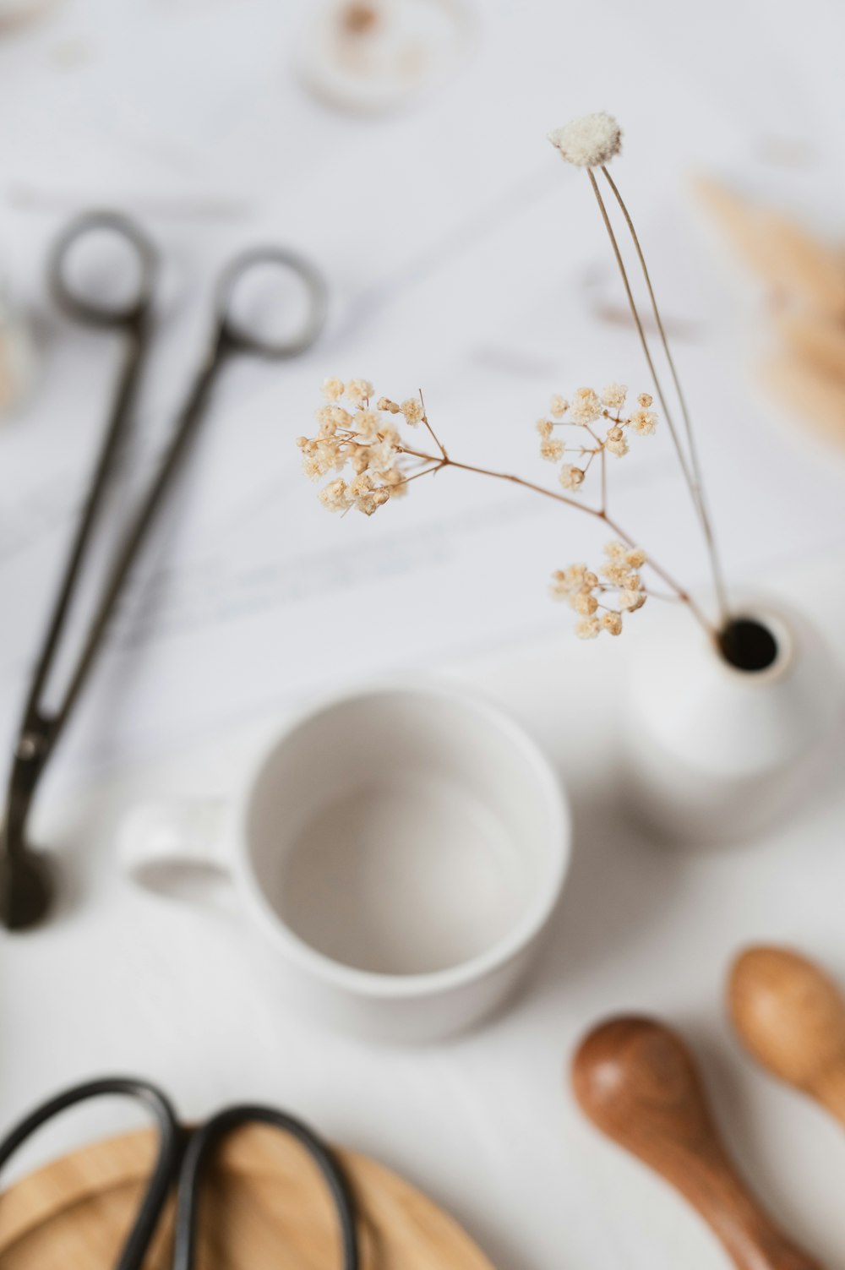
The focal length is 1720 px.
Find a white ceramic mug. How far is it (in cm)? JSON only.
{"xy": [385, 856], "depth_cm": 44.5}
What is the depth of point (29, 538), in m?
0.50
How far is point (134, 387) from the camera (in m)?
0.51
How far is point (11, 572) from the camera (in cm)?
49.2
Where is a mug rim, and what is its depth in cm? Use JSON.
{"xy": [460, 968], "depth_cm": 38.2}
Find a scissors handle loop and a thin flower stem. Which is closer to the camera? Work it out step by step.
Scissors handle loop: at (95, 306), depth ≈ 52.6 cm
Thin flower stem: at (685, 409), depth ≈ 35.7 cm
Compare the depths: 35.7 < 52.6
Closer: thin flower stem
